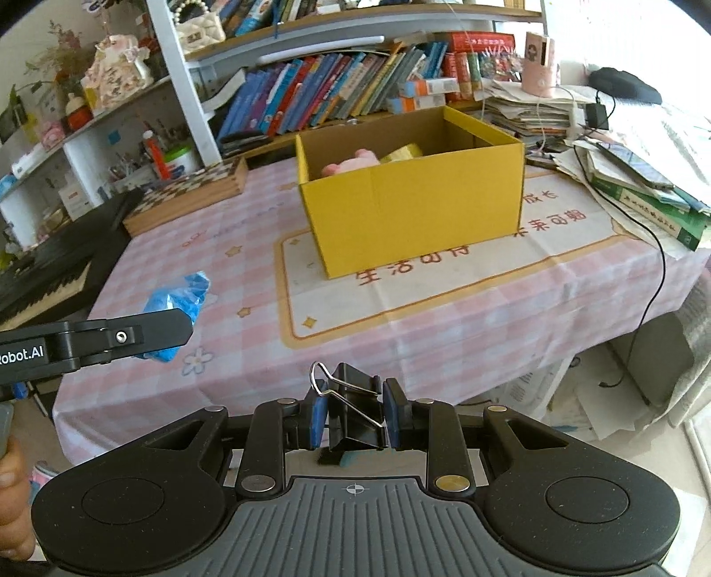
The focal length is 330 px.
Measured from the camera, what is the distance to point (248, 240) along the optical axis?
46.9cm

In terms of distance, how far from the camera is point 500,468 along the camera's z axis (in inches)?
2.58

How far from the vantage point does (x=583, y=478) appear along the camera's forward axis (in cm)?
4.9

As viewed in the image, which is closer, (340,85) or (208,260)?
(208,260)

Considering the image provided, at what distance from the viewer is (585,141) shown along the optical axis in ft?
1.517

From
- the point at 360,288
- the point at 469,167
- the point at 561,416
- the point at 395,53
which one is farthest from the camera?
the point at 561,416

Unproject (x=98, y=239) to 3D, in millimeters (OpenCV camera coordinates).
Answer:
(-595, -156, 581)

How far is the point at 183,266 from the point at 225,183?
0.227m

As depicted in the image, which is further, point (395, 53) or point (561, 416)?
point (561, 416)

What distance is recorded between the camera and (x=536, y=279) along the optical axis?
0.312 meters

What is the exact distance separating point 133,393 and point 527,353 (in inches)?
18.24

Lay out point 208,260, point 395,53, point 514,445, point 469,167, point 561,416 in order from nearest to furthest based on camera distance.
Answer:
point 514,445, point 469,167, point 208,260, point 395,53, point 561,416

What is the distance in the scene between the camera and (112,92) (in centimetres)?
47.9

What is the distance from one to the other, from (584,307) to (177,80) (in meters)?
0.857

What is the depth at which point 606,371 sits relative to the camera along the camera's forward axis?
90.6 cm

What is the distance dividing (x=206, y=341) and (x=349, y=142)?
1.126ft

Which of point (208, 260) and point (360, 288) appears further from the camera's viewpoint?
point (208, 260)

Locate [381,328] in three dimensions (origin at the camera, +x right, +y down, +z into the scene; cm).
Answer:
(2.2, 2.0, 30.6)

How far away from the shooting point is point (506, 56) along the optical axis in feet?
2.125

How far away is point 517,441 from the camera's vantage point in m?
0.067

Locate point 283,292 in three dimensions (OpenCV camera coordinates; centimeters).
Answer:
(-8.3, -1.7, 36.8)

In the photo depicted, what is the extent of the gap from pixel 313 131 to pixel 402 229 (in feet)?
0.751

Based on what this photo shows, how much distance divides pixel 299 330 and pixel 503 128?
676mm
